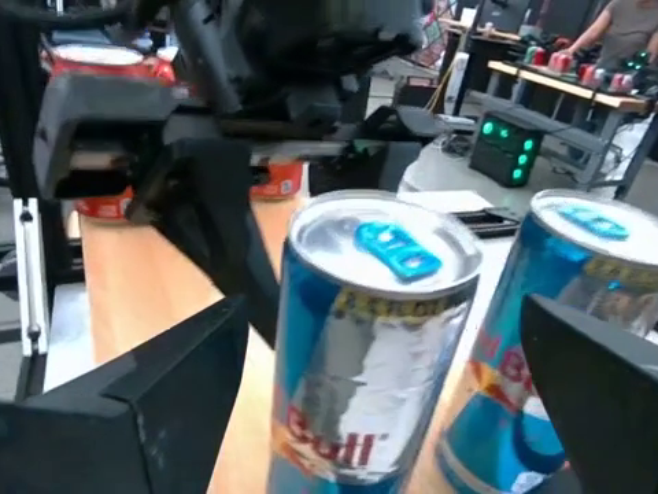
Query: Compare the depth of point <653, 22> and point <328, 265>; which is closer to the camera? Answer in a sentence.
Result: Between point <328, 265> and point <653, 22>, the nearer to the camera turns out to be point <328, 265>.
Query: Point <29, 367> closer than 570 mm to the lens? True or false?
Result: True.
Query: What's the distance to point <609, 132> from the camera position? Answer in a sentence.
Result: The camera sees point <609, 132> at a depth of 3044 mm.
Query: What depth would a depth sensor at the camera report for point <192, 81>? Answer in a sentence.
Result: From where the picture was taken, point <192, 81> is about 191 mm away.
